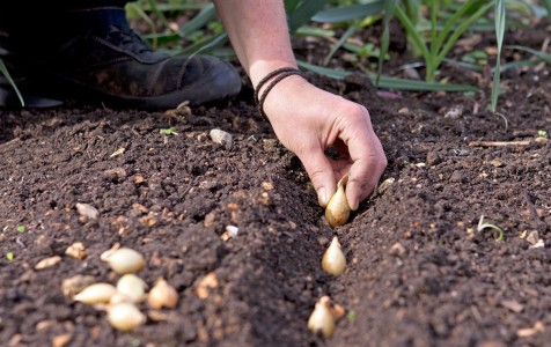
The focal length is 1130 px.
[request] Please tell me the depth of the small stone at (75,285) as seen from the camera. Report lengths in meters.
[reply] 1.052 meters
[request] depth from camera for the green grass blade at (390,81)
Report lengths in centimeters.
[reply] 162.4 centimeters
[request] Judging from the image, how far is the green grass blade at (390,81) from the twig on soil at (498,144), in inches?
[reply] 10.8 inches
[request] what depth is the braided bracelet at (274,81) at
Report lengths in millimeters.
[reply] 1270 millimeters
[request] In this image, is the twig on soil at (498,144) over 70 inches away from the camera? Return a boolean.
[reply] false
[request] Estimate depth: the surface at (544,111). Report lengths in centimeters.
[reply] 157.1 centimeters
